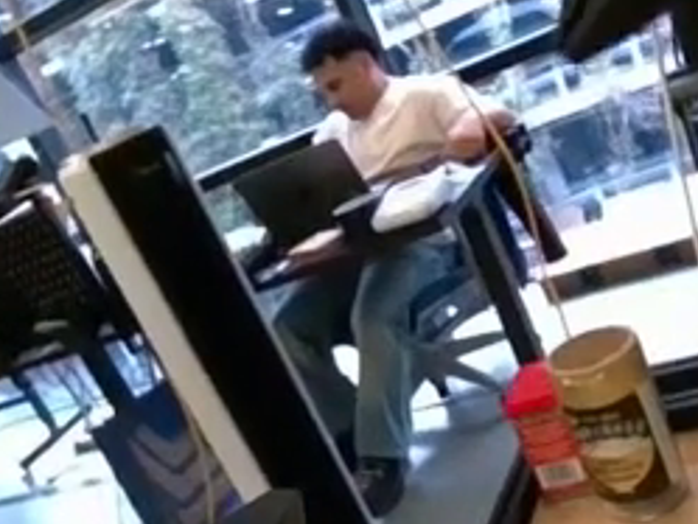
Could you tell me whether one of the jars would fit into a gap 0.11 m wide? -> Yep
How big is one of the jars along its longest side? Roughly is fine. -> 0.12 m
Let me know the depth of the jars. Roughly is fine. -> 0.54 m
